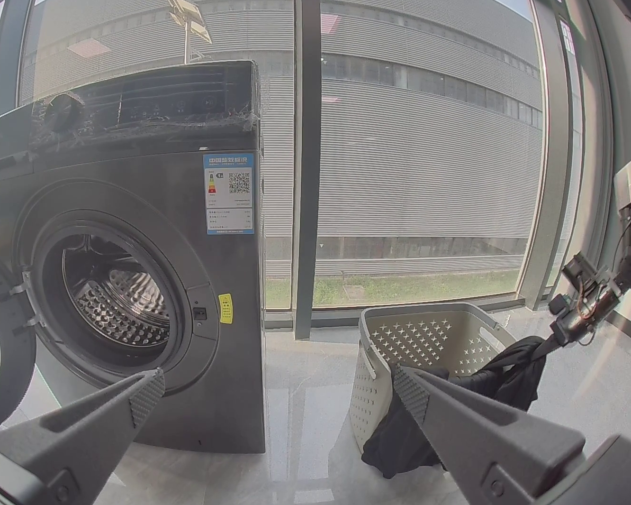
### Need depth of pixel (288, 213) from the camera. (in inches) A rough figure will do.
Roughly 39 inches from the viewpoint.

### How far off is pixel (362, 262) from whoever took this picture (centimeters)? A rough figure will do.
The depth is 114 centimeters.

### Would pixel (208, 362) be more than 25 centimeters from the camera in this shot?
Yes

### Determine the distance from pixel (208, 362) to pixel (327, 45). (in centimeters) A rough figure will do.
Around 107 centimeters.

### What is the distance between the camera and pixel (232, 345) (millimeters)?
Around 389 millimeters.

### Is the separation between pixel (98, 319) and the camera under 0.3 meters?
No

